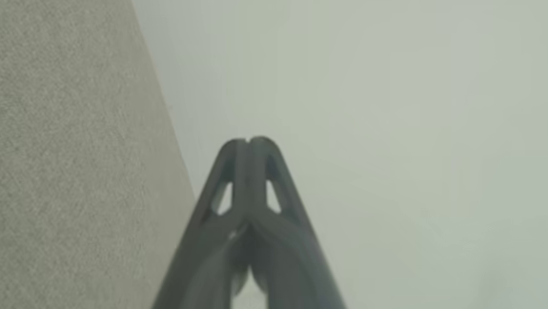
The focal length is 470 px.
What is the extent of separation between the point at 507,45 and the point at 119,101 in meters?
0.525

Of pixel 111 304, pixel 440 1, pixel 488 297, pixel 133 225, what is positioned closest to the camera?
pixel 111 304

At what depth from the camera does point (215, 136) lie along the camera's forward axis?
71.7 cm

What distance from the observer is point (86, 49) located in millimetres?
299

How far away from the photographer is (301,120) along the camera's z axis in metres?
0.702

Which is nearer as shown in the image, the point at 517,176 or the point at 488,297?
the point at 517,176

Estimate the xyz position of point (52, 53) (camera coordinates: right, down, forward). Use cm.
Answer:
(-12.5, -5.7, 25.8)

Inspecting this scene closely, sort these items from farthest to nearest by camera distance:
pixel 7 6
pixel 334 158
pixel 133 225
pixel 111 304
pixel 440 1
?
1. pixel 334 158
2. pixel 440 1
3. pixel 133 225
4. pixel 111 304
5. pixel 7 6

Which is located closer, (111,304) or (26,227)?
(26,227)

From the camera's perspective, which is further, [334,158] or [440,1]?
[334,158]

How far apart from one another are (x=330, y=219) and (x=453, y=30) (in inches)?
14.81

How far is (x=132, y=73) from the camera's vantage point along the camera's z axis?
374 millimetres

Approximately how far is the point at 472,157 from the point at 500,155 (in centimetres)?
4.4

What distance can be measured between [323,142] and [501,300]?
0.542 m

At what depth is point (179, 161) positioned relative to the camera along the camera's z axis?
1.514 feet

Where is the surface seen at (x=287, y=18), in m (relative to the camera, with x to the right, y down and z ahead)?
(0.016, -0.178, 0.604)

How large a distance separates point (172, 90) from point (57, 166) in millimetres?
430

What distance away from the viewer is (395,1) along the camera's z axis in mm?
589

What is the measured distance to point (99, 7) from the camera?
0.328 metres

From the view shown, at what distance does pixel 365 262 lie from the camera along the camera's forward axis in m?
0.894

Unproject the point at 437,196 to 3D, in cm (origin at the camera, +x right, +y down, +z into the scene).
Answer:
(27.0, 6.9, 79.3)

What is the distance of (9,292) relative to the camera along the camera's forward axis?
0.688 ft

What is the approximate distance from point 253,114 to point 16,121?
0.485 metres
